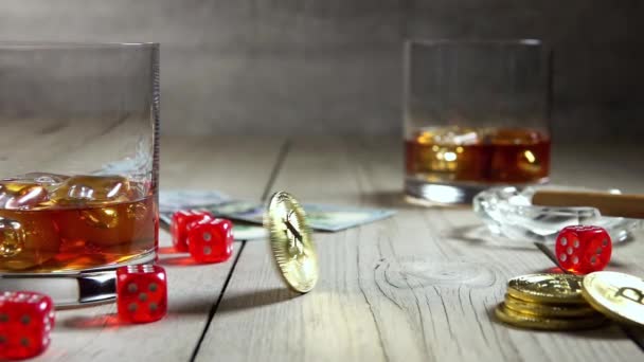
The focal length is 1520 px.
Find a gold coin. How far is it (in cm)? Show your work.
Location: (546, 321)
Edge pixels: (495, 313), (603, 324)
Span in pixels = sqrt((603 - 495)**2 + (324 - 313)**2) = 109 px
Real span ~ 4.2 cm
Distance = focal length * real span / span in pixels = 1520 * 4.2 / 109 = 58.6 cm
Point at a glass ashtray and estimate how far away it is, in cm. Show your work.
Location: (542, 220)
Edge pixels: (475, 207), (640, 227)
Span in pixels = sqrt((640 - 475)**2 + (227 - 207)**2) = 166 px
Real span ~ 8.0 cm
Distance = focal length * real span / span in pixels = 1520 * 8.0 / 166 = 73.3 cm
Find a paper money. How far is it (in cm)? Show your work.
Location: (311, 211)
Edge pixels: (203, 206), (394, 213)
Span in pixels = sqrt((394 - 203)**2 + (213 - 206)**2) = 191 px
Real span ~ 10.0 cm
Distance = focal length * real span / span in pixels = 1520 * 10.0 / 191 = 79.6 cm
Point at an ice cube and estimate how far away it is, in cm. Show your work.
Location: (92, 191)
Edge pixels: (51, 194), (130, 187)
Span in pixels = sqrt((130 - 51)**2 + (194 - 187)**2) = 79 px
Real span ~ 3.2 cm
Distance = focal length * real span / span in pixels = 1520 * 3.2 / 79 = 61.6 cm
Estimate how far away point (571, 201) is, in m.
0.75
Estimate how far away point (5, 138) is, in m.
0.60
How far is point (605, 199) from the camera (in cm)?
73.5
